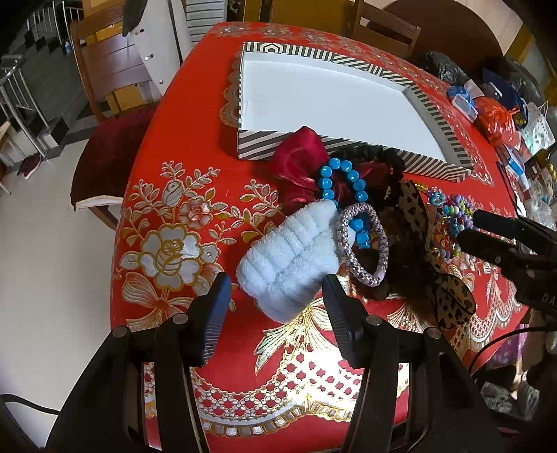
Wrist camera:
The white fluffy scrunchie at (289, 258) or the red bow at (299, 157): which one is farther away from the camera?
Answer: red bow
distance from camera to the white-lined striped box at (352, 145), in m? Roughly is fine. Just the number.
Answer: 0.17
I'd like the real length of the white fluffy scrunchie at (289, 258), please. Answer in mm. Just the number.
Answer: 68
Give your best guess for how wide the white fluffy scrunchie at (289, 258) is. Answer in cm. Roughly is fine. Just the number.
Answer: 4
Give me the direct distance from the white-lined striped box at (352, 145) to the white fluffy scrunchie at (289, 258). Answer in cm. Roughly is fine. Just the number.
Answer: 12
